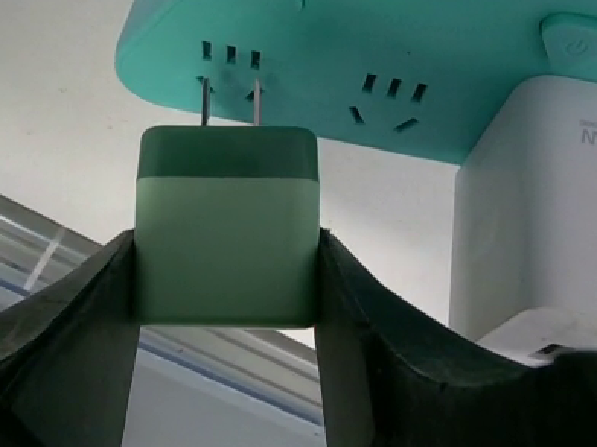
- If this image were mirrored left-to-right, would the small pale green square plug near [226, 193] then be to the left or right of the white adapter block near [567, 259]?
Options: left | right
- right
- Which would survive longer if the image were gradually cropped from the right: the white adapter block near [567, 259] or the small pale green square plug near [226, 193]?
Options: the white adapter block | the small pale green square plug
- the small pale green square plug
